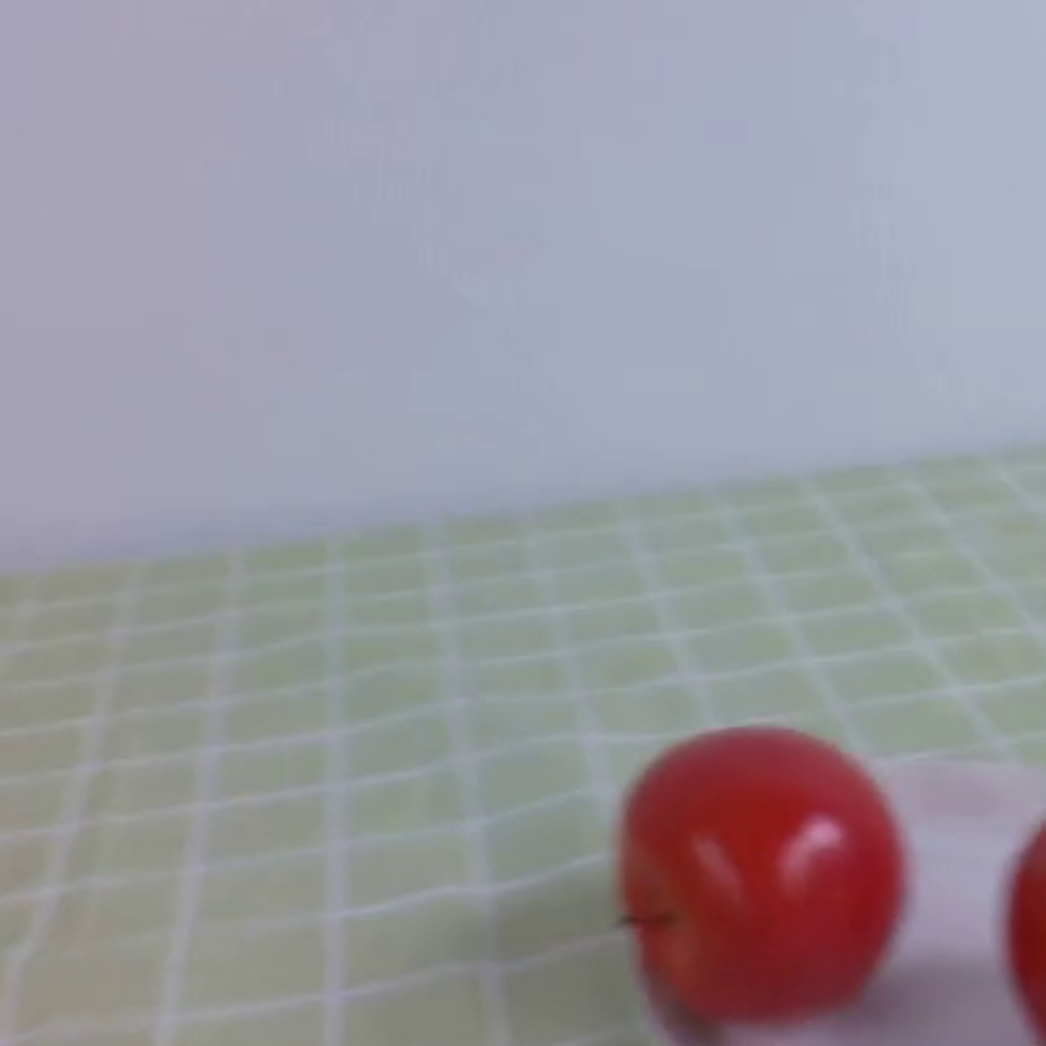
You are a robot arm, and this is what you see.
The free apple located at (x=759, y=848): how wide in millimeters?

75 mm or so.

